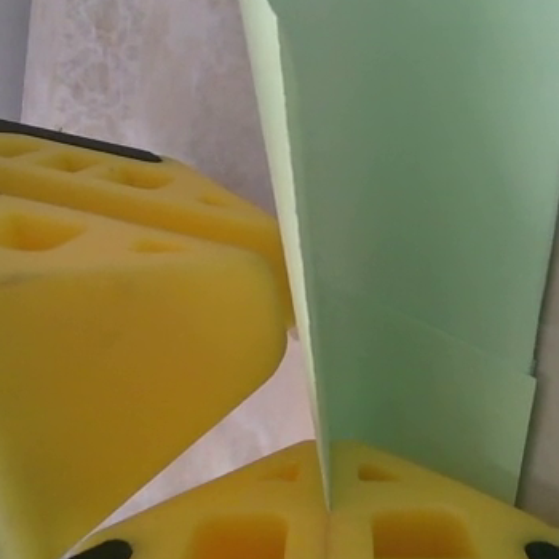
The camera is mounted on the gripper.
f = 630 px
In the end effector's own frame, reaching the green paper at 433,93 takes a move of 1in to the right, 2in up and 1in forward.
